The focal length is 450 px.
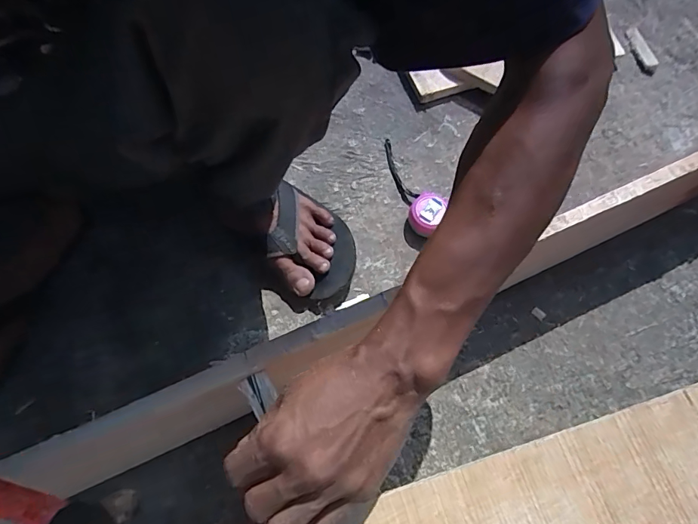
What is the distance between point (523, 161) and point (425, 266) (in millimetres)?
87

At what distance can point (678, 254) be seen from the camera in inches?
24.23

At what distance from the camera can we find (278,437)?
271 millimetres

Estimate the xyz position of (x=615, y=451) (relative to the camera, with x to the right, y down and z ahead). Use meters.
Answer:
(0.196, 0.139, 0.321)

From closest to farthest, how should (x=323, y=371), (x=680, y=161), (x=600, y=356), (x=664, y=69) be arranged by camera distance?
(x=323, y=371)
(x=680, y=161)
(x=600, y=356)
(x=664, y=69)

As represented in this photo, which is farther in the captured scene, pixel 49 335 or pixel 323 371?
pixel 49 335

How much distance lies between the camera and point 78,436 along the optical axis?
1.213ft

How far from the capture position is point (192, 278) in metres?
0.58

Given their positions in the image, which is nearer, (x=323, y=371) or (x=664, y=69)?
(x=323, y=371)

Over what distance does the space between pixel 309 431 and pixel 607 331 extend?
0.47 m

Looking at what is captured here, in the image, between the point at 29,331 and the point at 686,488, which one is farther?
the point at 29,331

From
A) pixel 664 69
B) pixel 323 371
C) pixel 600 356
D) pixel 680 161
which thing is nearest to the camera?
pixel 323 371

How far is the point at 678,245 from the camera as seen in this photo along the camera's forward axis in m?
0.62

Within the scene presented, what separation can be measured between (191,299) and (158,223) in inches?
4.50

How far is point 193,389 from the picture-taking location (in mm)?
387

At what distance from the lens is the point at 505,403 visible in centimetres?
52.5

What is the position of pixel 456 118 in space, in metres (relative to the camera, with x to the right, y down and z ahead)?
(0.171, -0.228, 0.702)

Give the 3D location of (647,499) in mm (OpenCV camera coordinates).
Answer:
(212, 169, 309)

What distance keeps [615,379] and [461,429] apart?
0.20 meters

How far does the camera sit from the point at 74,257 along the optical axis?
584 mm

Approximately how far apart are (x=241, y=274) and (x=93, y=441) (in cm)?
25.9

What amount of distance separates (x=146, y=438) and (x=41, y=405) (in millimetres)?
228

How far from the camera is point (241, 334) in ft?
1.83
